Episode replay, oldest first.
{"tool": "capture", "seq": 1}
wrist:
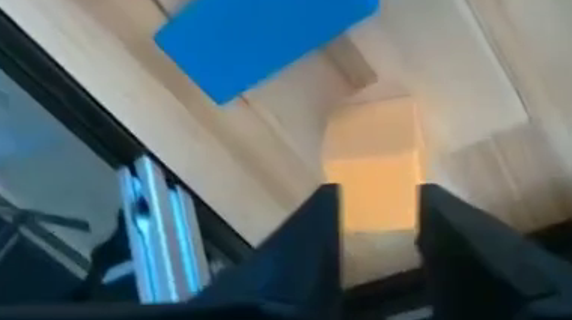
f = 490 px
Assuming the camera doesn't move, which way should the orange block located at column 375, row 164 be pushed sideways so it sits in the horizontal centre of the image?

left

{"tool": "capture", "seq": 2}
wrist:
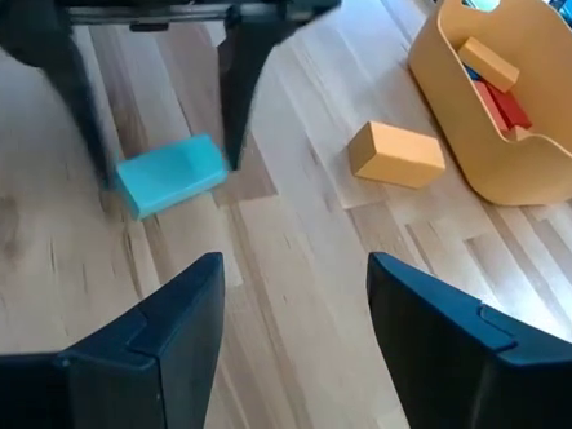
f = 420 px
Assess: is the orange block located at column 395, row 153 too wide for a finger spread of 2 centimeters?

yes

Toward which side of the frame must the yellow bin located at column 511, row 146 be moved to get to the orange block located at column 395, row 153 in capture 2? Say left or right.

left

